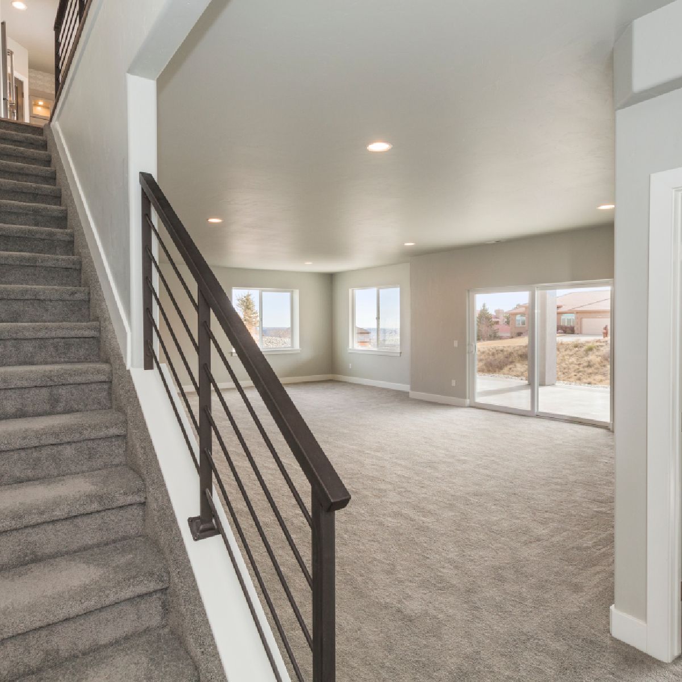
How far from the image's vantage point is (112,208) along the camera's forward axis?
86.9 inches

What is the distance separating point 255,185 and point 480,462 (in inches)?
133

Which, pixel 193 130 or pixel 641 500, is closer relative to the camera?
pixel 641 500

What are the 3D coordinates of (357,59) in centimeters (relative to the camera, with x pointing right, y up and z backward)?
(7, 126, -226)

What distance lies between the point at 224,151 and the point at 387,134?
1161mm

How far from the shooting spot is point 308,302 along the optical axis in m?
11.4

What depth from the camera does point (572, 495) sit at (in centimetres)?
406

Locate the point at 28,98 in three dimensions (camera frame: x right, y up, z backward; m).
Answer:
(-4.29, 3.33, -6.89)

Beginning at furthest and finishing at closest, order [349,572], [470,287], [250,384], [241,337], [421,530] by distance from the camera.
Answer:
[250,384] → [470,287] → [421,530] → [349,572] → [241,337]

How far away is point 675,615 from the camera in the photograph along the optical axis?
2.08 m

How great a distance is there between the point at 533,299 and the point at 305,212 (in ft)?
12.2

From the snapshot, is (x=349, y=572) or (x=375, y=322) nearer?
(x=349, y=572)

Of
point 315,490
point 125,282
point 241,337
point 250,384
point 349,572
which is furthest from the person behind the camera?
point 250,384

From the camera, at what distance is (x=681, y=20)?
1.88 metres

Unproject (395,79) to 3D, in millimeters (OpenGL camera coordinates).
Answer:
(264, 1270, -2439)

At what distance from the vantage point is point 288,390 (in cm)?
982

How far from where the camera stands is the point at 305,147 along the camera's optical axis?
3.38 m

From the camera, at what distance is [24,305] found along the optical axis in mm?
2379

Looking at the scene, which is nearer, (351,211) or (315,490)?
(315,490)

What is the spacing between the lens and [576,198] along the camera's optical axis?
4.80 m

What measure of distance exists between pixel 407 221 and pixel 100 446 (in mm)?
4562

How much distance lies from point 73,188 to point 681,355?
10.6 feet

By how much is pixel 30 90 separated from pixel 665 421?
8.49 meters
